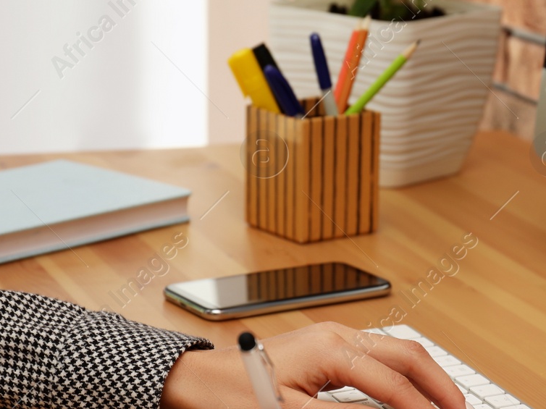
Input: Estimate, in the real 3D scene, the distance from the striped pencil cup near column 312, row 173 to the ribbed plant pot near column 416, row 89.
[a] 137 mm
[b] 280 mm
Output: a
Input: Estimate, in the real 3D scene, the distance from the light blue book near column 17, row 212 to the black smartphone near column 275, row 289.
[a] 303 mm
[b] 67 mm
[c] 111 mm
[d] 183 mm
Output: d
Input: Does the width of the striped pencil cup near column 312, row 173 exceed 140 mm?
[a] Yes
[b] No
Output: b
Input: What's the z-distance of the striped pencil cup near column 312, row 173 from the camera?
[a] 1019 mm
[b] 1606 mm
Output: a
